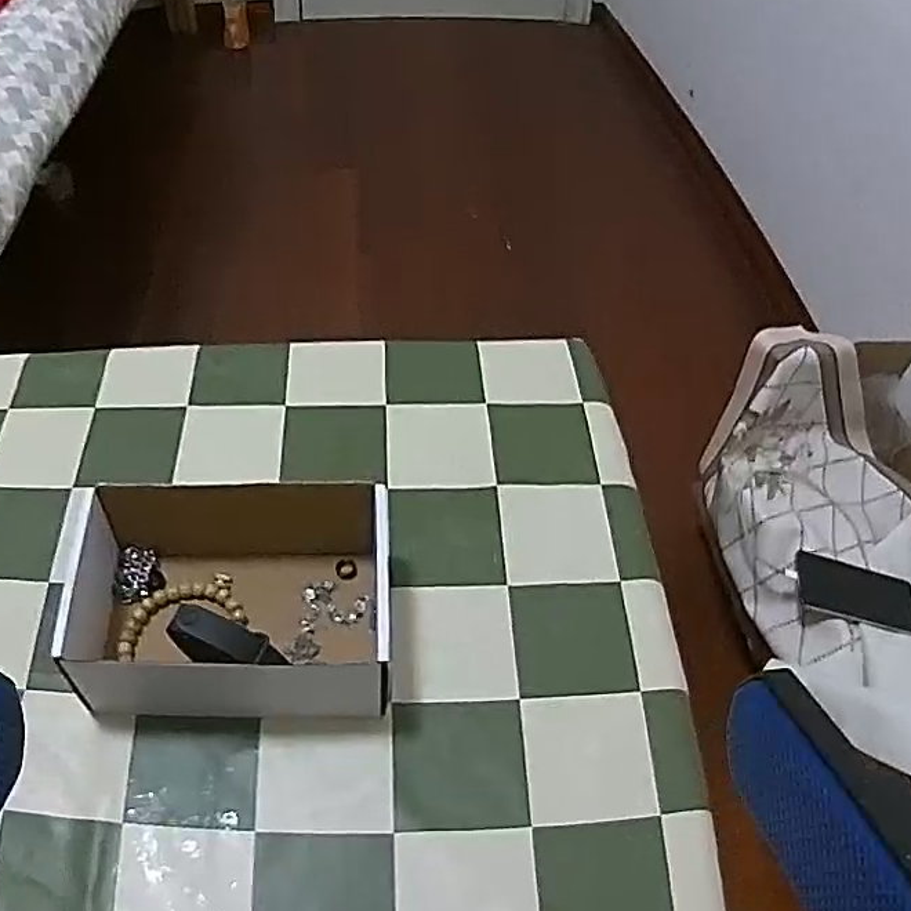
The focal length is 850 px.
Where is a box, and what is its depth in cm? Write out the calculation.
Position in the image: (283, 537)
Opposite edges: (220, 485), (220, 717)
Apparent size = 717 - 485 = 232 px
Real size ~ 13.5 cm
Distance = focal length * real size / apparent size = 850 * 13.5 / 232 = 49.5 cm
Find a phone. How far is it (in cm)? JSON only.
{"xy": [835, 587], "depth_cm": 77.0}
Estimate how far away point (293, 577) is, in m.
0.53
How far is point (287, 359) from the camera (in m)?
0.66
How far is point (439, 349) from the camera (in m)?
0.67
